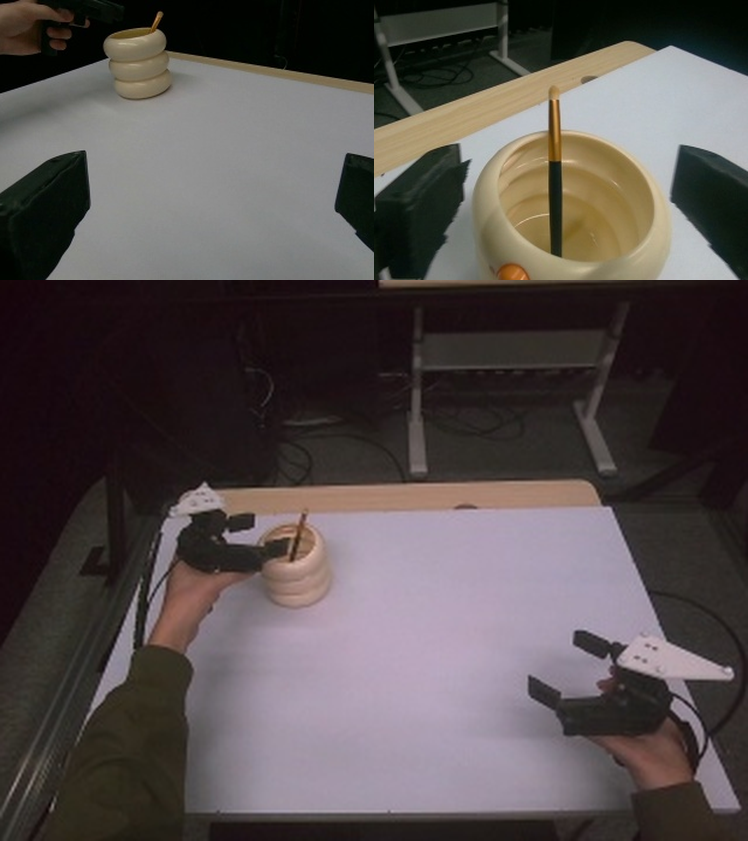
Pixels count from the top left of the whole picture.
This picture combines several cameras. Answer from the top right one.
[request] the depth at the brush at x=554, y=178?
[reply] It's 15.6 cm away.
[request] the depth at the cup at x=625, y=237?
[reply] It's 17.6 cm away.
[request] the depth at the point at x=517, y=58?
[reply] It's 195.2 cm away.
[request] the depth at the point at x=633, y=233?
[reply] It's 16.7 cm away.
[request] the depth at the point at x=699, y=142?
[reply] It's 34.6 cm away.
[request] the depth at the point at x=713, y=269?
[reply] It's 22.1 cm away.
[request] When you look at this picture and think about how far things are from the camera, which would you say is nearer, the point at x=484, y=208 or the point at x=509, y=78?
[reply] The closer one is the point at x=484, y=208.
